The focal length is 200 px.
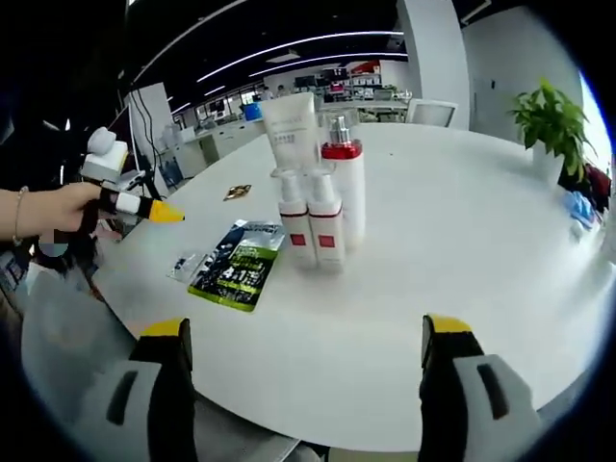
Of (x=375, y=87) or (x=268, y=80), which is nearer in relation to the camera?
(x=375, y=87)

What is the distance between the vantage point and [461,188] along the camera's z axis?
0.315 metres

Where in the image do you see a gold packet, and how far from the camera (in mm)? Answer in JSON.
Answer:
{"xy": [237, 192], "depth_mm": 467}

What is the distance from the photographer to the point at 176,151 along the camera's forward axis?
301.3cm

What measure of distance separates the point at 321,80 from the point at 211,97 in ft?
10.099

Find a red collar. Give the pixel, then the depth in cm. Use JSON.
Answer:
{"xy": [343, 151], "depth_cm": 17.9}

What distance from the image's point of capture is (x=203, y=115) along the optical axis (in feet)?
14.789

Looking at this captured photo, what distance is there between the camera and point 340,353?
0.152 metres

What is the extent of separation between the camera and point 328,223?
0.180m

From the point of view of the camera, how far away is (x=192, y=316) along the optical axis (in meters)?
0.206

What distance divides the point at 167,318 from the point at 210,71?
18.971 ft

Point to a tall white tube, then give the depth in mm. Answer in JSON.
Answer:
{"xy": [291, 133], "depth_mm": 190}

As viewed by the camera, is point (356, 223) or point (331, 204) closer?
point (331, 204)

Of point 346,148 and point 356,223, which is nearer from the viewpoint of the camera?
point 346,148

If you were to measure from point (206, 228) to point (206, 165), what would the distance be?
374.8cm

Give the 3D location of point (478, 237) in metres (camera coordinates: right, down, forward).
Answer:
(0.249, 0.009, 0.212)

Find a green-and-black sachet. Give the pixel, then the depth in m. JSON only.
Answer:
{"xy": [236, 265], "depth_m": 0.262}

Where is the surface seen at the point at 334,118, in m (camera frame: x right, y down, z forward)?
(0.027, -0.106, 0.169)

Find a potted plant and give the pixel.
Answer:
(553,120)

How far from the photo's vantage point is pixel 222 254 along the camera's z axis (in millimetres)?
286

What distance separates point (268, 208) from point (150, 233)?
332 mm

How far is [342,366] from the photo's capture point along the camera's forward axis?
0.142 meters

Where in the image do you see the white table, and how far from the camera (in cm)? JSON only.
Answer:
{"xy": [462, 250], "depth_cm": 20.5}
